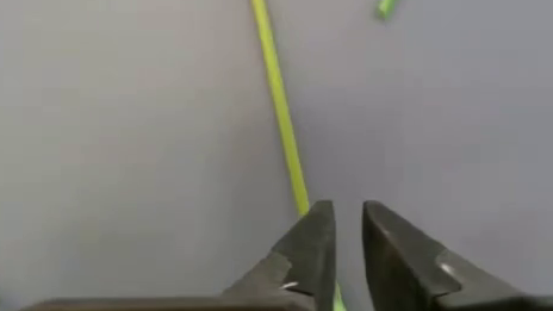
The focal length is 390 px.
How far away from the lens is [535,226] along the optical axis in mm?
164

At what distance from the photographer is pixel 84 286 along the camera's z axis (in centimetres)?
14.1

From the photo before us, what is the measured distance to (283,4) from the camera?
0.135 m

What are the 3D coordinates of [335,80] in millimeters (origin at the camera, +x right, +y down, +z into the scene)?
(22, -28, 142)

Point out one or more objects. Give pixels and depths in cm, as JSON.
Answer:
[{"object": "stem", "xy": [271, 78], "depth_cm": 13.7}]

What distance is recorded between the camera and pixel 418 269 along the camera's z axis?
0.213 ft

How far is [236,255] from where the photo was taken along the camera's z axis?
0.147 m

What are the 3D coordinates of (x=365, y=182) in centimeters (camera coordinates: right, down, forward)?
(3.5, 1.1, 15.0)

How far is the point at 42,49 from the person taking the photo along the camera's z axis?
12.7cm

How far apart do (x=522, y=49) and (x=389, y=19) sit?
6.1 cm

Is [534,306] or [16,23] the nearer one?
[534,306]

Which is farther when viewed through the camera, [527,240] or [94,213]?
[527,240]

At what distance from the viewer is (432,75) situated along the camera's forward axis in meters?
0.146

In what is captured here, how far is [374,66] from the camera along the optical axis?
143 millimetres

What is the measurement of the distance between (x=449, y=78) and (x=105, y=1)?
12.6 centimetres

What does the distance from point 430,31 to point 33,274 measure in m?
0.166

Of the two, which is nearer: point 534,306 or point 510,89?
point 534,306
